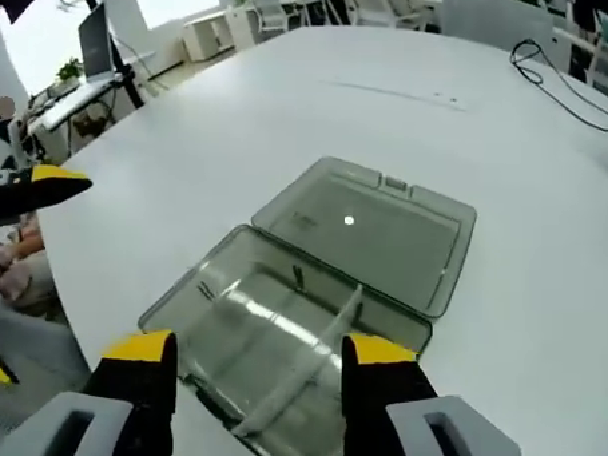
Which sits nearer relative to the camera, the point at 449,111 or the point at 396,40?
the point at 449,111

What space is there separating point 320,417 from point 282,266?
12.0cm

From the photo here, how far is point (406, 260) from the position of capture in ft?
0.640

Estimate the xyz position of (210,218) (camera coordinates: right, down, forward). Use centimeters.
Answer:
(-10.0, -1.0, 29.3)

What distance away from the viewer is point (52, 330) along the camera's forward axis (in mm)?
190

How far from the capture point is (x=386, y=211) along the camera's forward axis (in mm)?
230

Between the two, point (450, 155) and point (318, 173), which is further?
point (450, 155)

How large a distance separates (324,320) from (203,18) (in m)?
4.959

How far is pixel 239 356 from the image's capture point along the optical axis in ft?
0.623

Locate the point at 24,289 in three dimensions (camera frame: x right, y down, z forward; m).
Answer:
(-0.901, 0.231, 0.571)

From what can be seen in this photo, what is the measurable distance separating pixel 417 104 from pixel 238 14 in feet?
11.893

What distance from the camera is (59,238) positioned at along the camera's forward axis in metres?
0.311

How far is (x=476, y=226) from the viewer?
23.5 cm

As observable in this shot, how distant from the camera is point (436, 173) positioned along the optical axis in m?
0.290

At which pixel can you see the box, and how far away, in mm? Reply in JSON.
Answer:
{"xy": [182, 309], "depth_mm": 194}

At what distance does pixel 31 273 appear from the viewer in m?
0.588

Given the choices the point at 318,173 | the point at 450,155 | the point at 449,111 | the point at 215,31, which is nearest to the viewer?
the point at 318,173

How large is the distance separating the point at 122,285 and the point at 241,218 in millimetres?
146
